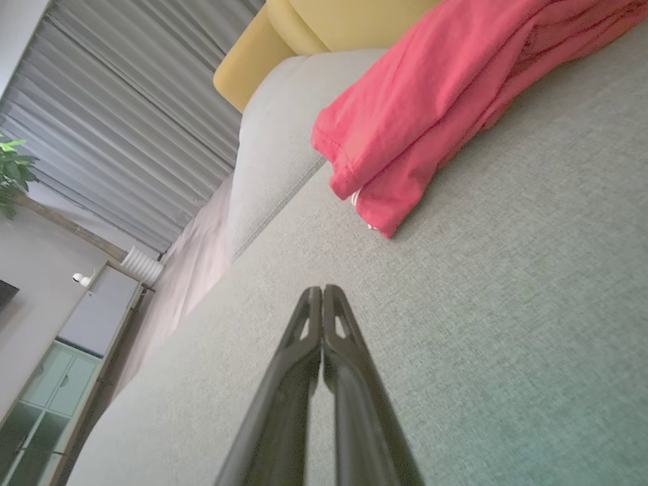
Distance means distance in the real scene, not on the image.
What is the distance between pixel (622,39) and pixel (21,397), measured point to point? Looks like 8.4 ft.
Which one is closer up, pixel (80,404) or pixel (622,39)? Should be pixel (622,39).
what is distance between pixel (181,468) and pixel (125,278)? The distance is about 10.2 ft.
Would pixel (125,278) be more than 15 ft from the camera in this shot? no
